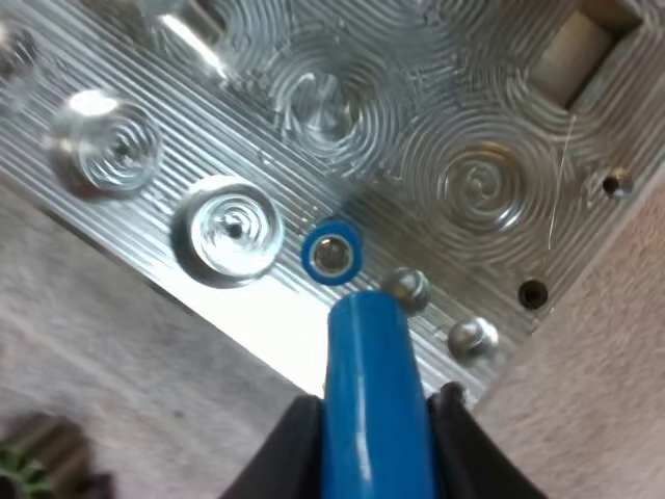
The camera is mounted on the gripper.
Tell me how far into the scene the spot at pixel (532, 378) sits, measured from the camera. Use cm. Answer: 28.3 centimetres.
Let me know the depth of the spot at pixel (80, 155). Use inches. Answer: 8.8 inches.
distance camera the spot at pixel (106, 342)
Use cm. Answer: 28.3 centimetres.
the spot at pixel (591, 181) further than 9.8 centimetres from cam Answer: Yes.
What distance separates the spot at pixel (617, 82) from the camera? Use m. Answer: 0.214 metres.
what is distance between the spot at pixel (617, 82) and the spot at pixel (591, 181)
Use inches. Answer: 1.3 inches.
